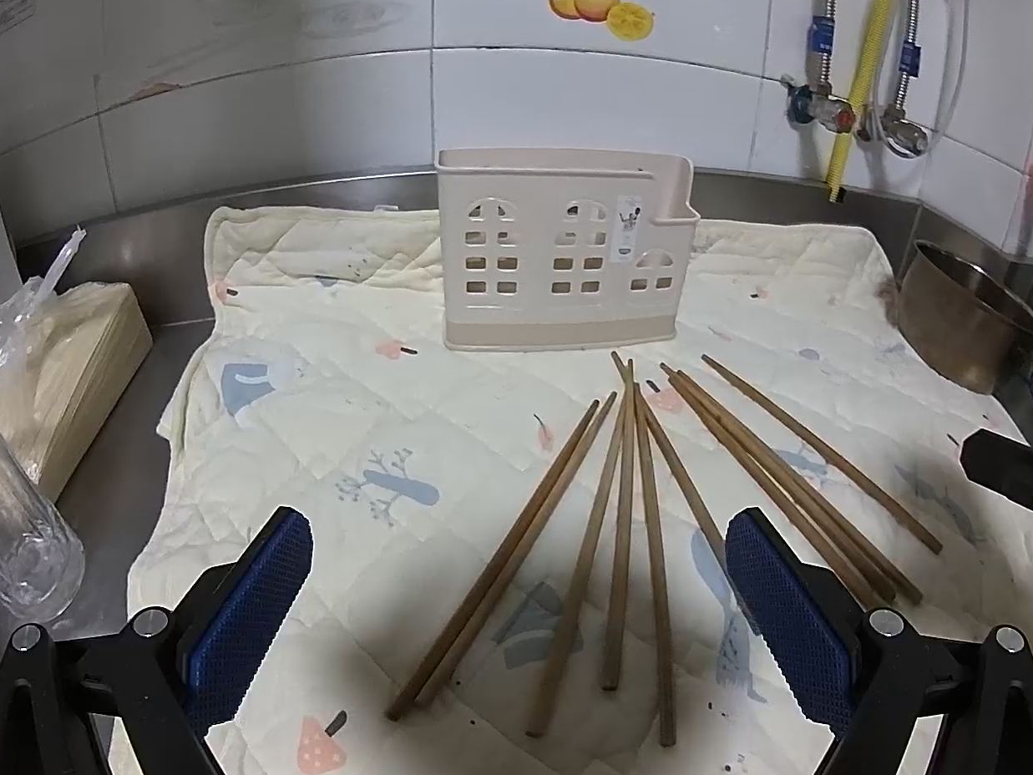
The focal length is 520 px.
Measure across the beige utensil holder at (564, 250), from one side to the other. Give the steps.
Real span ≈ 15.6 cm
Edge pixels: (567, 148), (570, 349)
Span in the image = √((570 - 567)² + (349 - 148)²) = 201 px
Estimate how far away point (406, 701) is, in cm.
18.0
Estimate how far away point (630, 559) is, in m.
0.247
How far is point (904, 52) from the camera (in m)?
0.374
